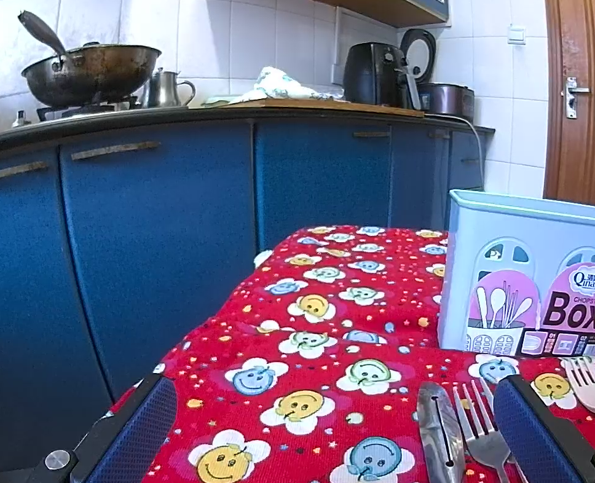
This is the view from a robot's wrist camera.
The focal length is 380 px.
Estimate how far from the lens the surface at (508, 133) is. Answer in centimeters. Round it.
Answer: About 145 cm
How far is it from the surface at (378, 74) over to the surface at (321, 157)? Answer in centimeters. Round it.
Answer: About 59 cm
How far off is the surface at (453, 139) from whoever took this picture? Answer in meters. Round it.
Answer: About 1.29 m
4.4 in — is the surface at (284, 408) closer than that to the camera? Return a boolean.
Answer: False
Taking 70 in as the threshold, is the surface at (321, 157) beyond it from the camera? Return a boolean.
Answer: False
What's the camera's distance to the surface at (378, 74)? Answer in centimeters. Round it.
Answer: About 124 cm
